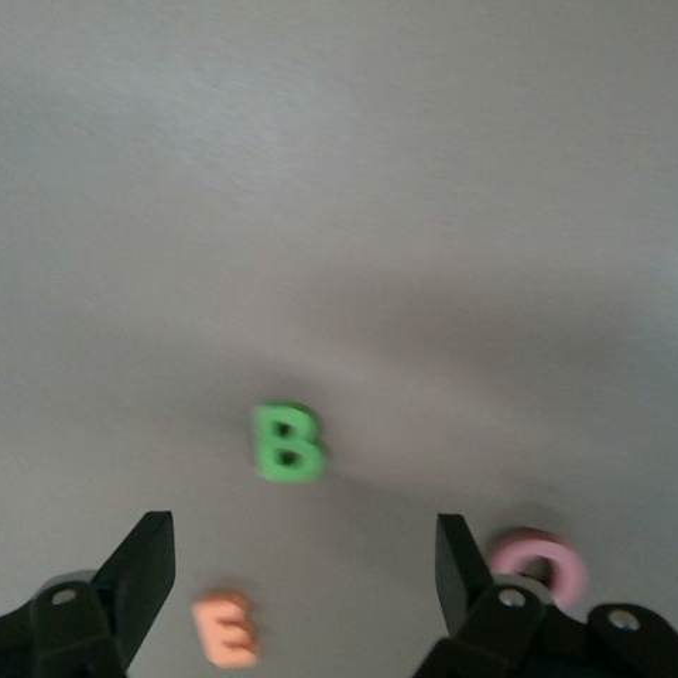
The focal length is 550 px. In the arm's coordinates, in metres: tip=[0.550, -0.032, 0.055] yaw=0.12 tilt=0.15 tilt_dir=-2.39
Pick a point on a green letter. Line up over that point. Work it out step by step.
Green letter: at (287, 448)
Spot straight below the gripper: (331, 470)
Error right in the picture ≈ -0.016 m
Error up in the picture ≈ 0.012 m
Picture right, in the arm's axes = (cos(yaw), sin(yaw)) = (cos(0.12), sin(0.12)) = (0.993, 0.120)
Picture up, in the arm's axes = (-sin(yaw), cos(yaw)) = (-0.120, 0.993)
Move = error right × picture right + error up × picture up = -0.016 × (0.993, 0.120) + 0.012 × (-0.120, 0.993) = (-0.017, 0.010) m
New position = tip + move = (0.550, -0.032) + (-0.017, 0.010) = (0.533, -0.022) m
Length of the move = √((-0.017)² + 0.010²) = 0.01972 m
Lined up to begin with (within 0.02 m)? 0.01972 < 0.02, so yes
